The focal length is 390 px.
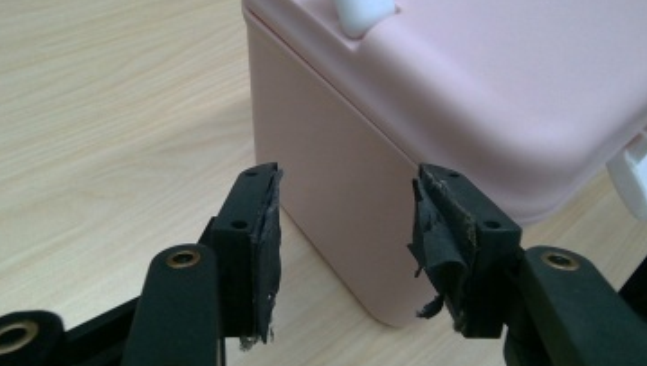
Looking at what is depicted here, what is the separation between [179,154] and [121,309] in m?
0.221

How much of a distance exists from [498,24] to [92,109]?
0.283m

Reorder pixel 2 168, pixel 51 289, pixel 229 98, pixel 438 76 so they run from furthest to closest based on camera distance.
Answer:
pixel 229 98
pixel 2 168
pixel 51 289
pixel 438 76

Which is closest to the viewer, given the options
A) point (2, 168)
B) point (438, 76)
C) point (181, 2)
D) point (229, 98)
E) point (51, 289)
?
point (438, 76)

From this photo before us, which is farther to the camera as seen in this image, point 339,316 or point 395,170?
point 339,316

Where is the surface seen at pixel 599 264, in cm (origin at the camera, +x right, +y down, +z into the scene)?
(18.2, 5.4, 26.2)

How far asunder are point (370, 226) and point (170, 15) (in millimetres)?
322

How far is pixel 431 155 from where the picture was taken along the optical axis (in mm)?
122

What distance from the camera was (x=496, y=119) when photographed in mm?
110

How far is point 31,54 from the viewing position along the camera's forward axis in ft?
1.047

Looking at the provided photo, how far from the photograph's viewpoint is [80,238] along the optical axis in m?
0.228

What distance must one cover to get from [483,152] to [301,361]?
148 millimetres

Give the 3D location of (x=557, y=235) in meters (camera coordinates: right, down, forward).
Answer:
(0.161, 0.036, 0.271)

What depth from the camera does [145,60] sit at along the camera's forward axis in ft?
1.084

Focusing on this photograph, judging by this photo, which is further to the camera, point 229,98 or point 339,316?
point 229,98

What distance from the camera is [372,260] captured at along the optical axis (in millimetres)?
187

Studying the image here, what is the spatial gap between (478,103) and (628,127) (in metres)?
0.056

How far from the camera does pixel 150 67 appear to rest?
0.325m

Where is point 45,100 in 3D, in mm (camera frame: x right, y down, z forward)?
(-213, -64, 291)

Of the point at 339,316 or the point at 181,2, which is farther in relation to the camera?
the point at 181,2

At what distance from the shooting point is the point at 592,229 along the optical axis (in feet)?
0.912

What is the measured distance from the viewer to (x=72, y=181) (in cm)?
25.1

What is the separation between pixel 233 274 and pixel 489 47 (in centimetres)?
10.4
